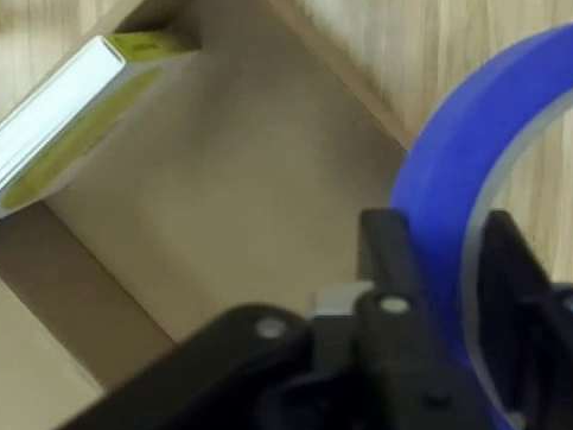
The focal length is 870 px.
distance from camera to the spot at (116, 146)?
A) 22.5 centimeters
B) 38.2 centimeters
B
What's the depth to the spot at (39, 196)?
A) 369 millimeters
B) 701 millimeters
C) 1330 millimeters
A
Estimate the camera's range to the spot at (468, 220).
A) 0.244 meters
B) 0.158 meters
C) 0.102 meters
B
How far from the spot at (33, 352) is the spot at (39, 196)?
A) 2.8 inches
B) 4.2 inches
A
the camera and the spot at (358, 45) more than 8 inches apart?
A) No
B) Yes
B
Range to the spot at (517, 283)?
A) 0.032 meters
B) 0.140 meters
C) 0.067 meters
B
